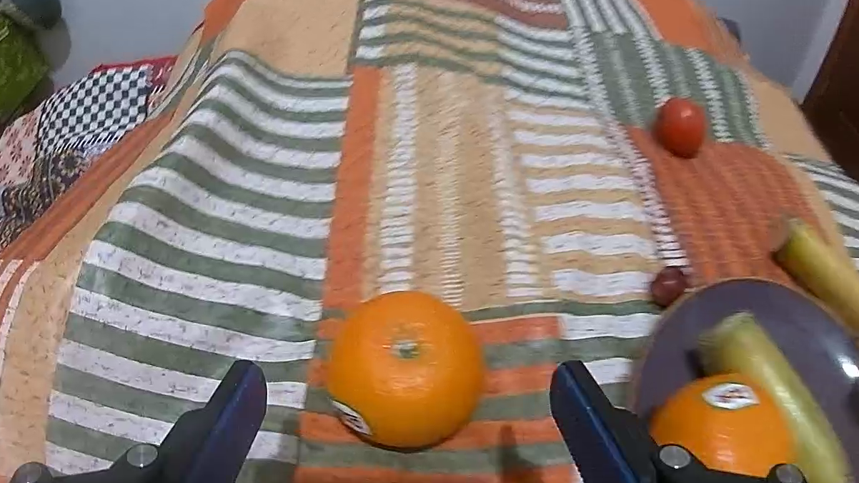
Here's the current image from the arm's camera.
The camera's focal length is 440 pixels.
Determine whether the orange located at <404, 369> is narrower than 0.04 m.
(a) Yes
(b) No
(b)
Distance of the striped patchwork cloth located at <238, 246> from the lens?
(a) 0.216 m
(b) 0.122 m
(a)
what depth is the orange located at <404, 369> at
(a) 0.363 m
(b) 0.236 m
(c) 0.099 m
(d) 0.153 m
(d)
